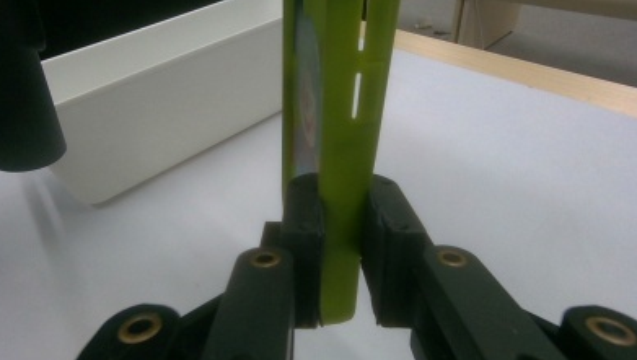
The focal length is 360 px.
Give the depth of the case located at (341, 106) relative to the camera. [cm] Roughly 8.1 centimetres
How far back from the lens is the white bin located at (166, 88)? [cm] Roughly 27.3 centimetres
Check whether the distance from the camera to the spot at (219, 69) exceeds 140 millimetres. Yep
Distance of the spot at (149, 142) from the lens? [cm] Roughly 28.5 centimetres
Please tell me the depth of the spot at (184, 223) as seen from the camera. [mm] Roughly 268 millimetres
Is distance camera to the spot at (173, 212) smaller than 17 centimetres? Nope
